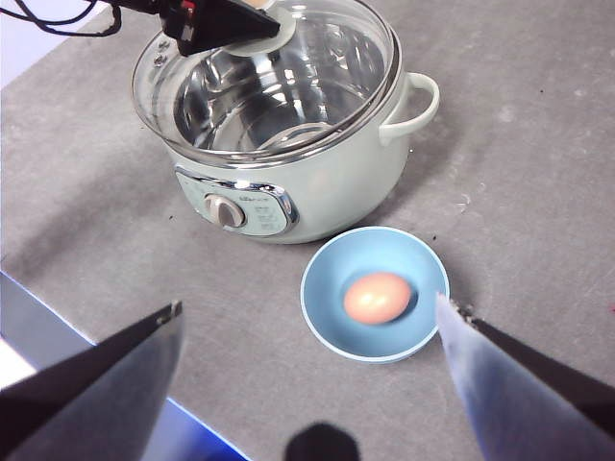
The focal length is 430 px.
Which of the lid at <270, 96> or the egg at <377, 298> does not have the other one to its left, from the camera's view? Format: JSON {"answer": "the lid"}
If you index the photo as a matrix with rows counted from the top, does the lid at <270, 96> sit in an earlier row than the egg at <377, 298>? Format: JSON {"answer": "yes"}
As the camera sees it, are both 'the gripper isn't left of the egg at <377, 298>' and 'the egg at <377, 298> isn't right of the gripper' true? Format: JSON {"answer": "no"}
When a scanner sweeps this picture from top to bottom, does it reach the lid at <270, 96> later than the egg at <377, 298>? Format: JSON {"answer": "no"}
